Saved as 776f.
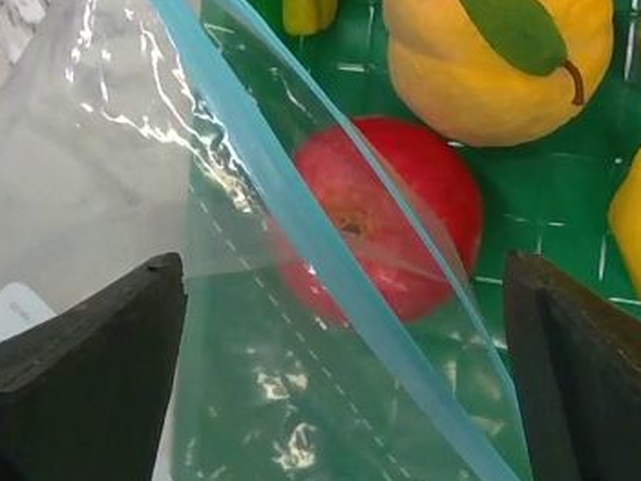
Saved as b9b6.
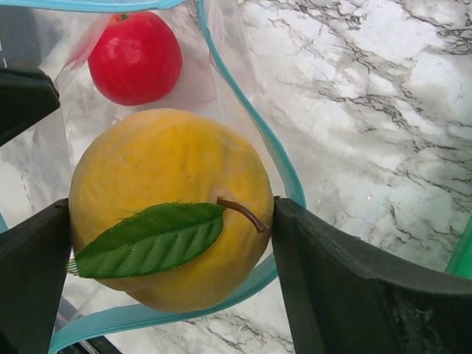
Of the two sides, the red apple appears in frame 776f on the right.
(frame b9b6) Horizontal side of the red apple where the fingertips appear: right
